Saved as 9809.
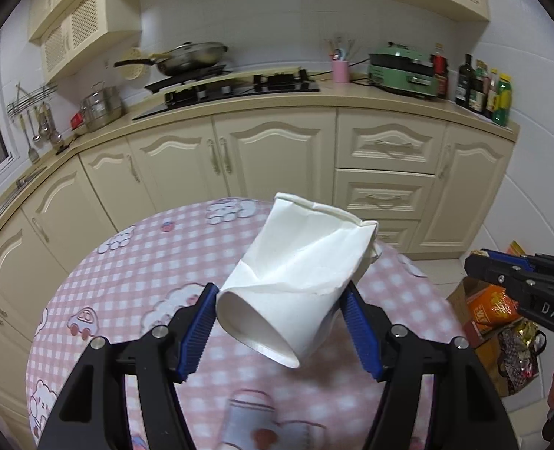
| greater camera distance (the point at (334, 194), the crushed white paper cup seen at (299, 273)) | the point at (334, 194) |
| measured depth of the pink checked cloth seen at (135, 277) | 9.7 inches |
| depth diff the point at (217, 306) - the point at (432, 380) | -1.1 inches |
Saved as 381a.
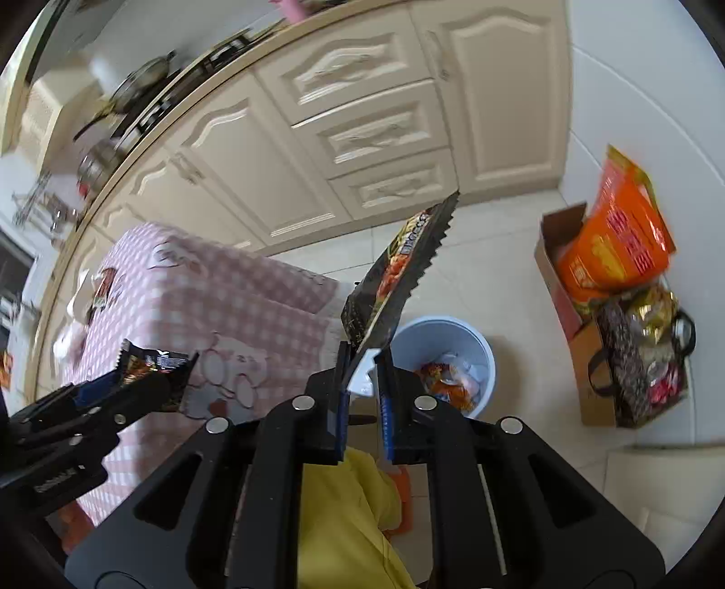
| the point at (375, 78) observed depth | 21.8 inches |
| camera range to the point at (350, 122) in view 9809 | 25.1 inches |
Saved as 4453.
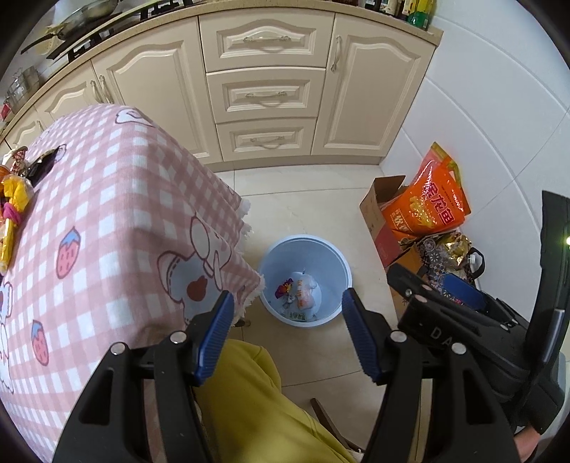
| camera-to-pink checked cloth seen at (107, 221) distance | 3.5 inches |
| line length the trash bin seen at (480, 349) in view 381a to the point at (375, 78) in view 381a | 26.3 inches |
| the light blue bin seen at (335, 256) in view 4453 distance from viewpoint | 23.3 inches |
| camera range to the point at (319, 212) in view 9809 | 4.9 inches |
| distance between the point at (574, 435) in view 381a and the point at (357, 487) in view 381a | 24.6 inches |
